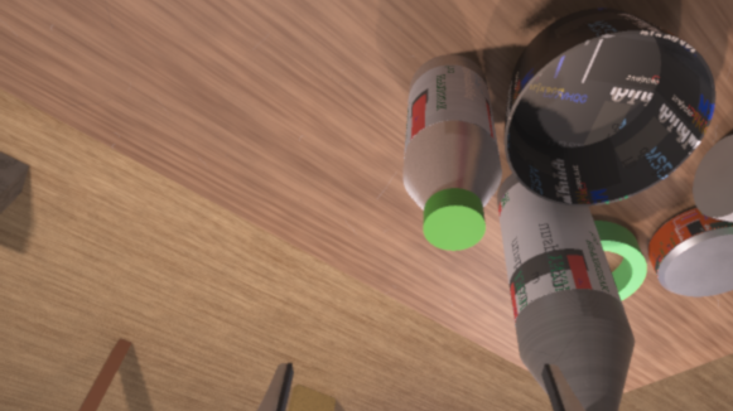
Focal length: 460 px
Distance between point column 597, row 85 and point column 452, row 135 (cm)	13.2
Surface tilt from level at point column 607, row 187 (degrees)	82
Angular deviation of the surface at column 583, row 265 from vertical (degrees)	0
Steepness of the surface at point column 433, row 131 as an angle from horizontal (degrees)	89
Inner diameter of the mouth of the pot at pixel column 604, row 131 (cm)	11.0
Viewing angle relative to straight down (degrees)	42
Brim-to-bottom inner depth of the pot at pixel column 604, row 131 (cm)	5.3
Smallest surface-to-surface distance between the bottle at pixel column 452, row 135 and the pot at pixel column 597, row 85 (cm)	0.5
